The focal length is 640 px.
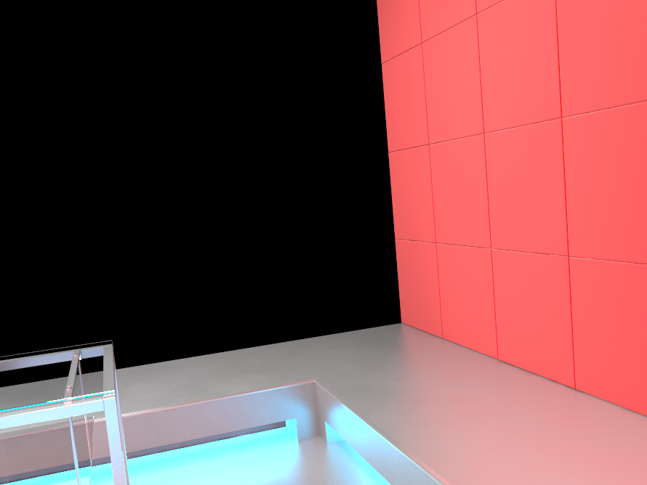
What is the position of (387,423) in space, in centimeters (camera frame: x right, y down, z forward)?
(22, 63, 221)

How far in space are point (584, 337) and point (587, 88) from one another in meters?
0.87

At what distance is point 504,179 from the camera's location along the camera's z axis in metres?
2.67

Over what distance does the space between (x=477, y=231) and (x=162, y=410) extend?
1560 mm

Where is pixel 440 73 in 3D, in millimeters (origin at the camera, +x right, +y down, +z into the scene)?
(554, -802, 3074)

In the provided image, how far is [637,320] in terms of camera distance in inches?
81.3

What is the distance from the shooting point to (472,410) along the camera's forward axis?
226 centimetres

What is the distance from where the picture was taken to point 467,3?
2793mm

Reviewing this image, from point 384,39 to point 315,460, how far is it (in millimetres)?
2295

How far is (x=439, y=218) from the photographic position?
323 centimetres

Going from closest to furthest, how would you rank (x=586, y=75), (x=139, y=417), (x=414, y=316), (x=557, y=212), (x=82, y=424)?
(x=82, y=424) < (x=586, y=75) < (x=557, y=212) < (x=139, y=417) < (x=414, y=316)

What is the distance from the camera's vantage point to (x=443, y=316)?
10.8 feet

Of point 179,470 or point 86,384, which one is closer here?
point 86,384

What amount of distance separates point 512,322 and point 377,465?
0.93 meters

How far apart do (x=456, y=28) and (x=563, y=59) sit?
0.74 meters

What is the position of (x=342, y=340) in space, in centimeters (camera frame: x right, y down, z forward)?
(10, 53, 350)

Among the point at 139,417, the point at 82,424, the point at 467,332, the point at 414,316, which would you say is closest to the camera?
the point at 82,424

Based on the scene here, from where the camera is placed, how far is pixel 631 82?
1991mm

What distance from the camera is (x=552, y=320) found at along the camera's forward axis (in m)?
2.47

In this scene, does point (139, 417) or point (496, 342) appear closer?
point (139, 417)

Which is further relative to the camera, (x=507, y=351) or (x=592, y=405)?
(x=507, y=351)

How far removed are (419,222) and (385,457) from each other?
160cm

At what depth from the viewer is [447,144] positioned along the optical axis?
3079 mm
